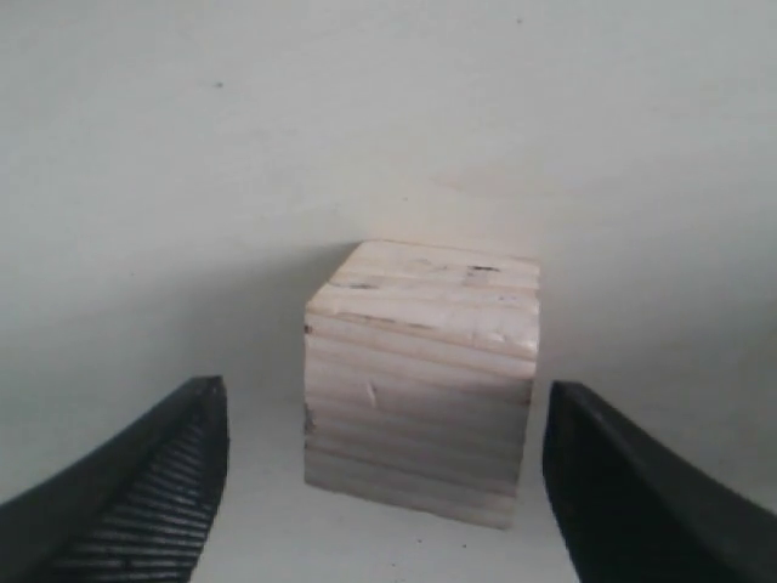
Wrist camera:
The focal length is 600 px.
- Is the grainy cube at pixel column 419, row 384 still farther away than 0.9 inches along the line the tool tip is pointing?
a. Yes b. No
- b
